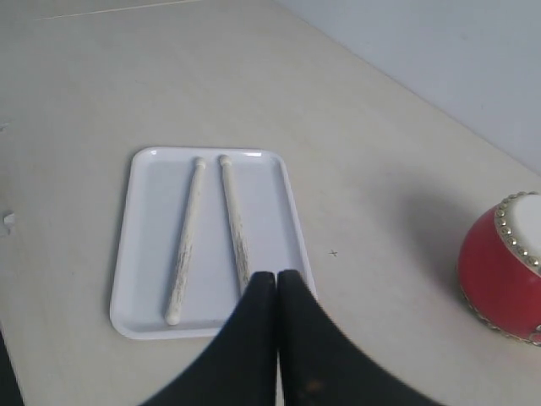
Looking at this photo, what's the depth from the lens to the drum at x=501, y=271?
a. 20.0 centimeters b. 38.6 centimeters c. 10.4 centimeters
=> b. 38.6 centimeters
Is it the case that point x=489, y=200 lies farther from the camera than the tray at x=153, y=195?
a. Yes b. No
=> a. Yes
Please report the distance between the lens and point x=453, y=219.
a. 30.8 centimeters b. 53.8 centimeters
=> b. 53.8 centimeters
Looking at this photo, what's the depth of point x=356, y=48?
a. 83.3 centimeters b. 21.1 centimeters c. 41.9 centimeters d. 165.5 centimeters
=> a. 83.3 centimeters
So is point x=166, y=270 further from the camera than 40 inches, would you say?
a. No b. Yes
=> a. No
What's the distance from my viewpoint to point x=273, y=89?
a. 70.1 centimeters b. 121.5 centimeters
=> a. 70.1 centimeters
